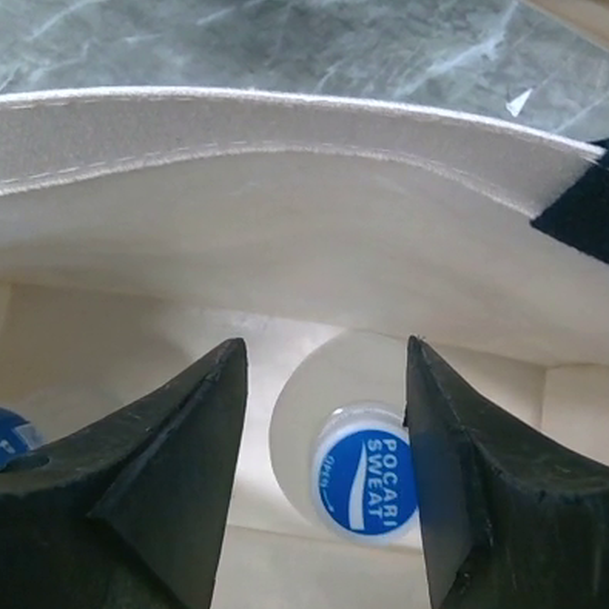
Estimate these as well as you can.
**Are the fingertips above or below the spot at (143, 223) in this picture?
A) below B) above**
A

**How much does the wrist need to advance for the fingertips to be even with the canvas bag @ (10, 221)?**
1.6 centimeters

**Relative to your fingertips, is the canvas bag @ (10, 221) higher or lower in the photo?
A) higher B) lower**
A

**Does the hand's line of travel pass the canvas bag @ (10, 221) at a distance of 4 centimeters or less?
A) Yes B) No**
B

